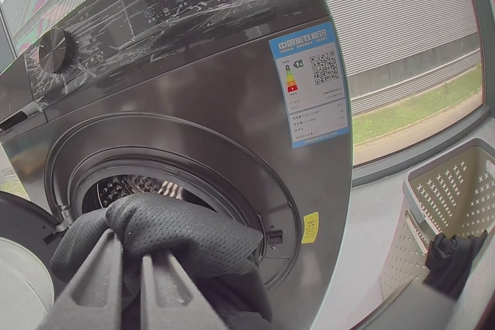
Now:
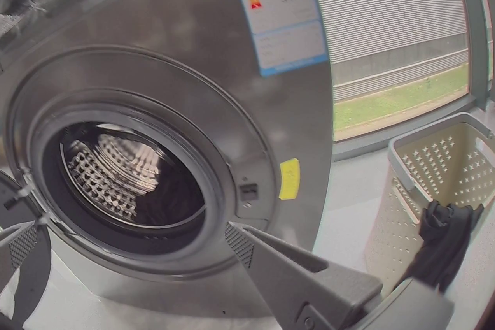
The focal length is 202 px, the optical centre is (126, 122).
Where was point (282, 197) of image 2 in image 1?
[303, 241]
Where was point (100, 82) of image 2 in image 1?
[146, 143]
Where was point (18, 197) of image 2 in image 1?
[56, 232]
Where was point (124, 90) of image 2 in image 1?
[168, 152]
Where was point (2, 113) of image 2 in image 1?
[44, 156]
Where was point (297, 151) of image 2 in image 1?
[318, 206]
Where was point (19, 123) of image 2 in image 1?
[61, 167]
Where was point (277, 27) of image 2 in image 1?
[308, 106]
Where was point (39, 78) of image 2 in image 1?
[86, 133]
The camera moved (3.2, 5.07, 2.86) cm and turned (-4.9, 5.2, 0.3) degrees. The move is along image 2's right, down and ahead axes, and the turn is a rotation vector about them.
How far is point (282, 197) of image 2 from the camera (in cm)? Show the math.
Same point in image 1: (303, 241)
Lens distortion: too large to triangulate
Depth ≈ 19.3 cm
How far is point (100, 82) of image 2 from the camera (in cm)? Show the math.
Same point in image 1: (146, 143)
Lens distortion: small
Corrected for the turn = (146, 143) rotated by (4.9, -5.2, -0.3) degrees = (128, 126)
Shift in y = 126 − 82 = 44 px
Pixels from centre = 126 − 122 = 4 px
Depth = (focal length × move down − pixels from centre × move ahead) / shift = (202 × 5.07 − 4 × 2.86) / 44 = (1024.14 − 11.44) / 44 = 1012.7 / 44 = 23.0 cm
